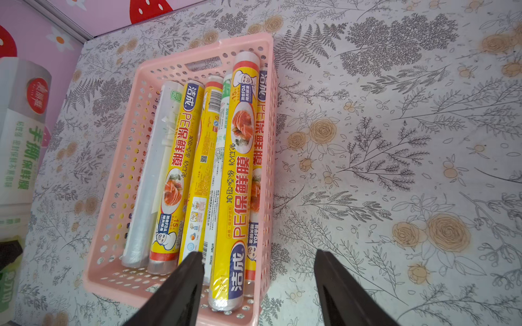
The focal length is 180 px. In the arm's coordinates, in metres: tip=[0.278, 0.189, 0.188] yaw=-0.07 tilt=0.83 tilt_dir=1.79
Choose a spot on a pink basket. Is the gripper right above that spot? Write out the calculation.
Pink basket: at (129, 285)
Spot straight below the gripper: (296, 242)
Offset right in the image ≈ -0.212 m
Offset up in the image ≈ -0.052 m
Image right, in the arm's axes = (cos(yaw), sin(yaw)) = (cos(-0.07), sin(-0.07)) = (0.998, -0.070)
Image up, in the arm's axes = (-sin(yaw), cos(yaw)) = (0.070, 0.998)
Move = offset right × image right + offset up × image up = -0.212 × (0.998, -0.070) + (-0.052) × (0.070, 0.998) = (-0.215, -0.037) m
New position = tip + move = (0.278, 0.189) + (-0.215, -0.037) = (0.063, 0.152) m
Distance to move = √((-0.215)² + (-0.037)²) = 0.218 m
Lined up (within 0.02 m)? 0.218 ≥ 0.02, so no
